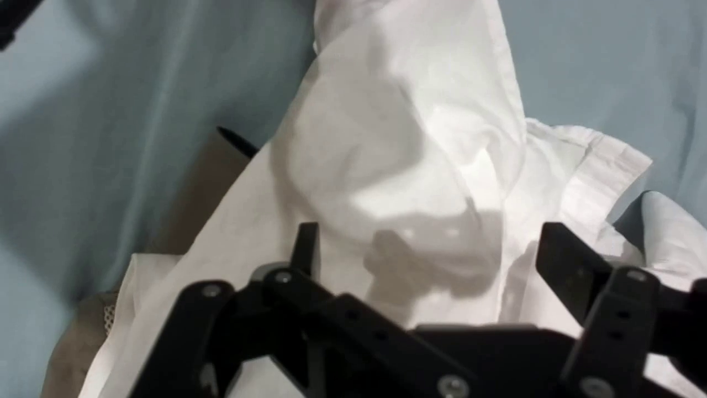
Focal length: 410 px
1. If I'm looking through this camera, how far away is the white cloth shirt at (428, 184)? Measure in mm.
196
